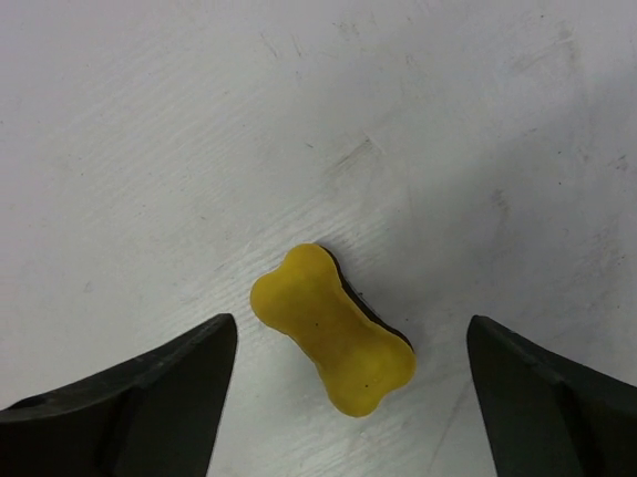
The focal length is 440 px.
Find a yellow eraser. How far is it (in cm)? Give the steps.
Position in the image: (304, 299)
Edge pixels: (278, 268), (387, 392)
Apparent size = sqrt((387 - 278)^2 + (392 - 268)^2) = 165 px
Actual size: about 6.7 cm
Distance = focal length * actual size / apparent size = 440 * 6.7 / 165 = 17.9 cm
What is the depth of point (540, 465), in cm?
9.2
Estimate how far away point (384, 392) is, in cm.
17.8
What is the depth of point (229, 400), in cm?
20.2
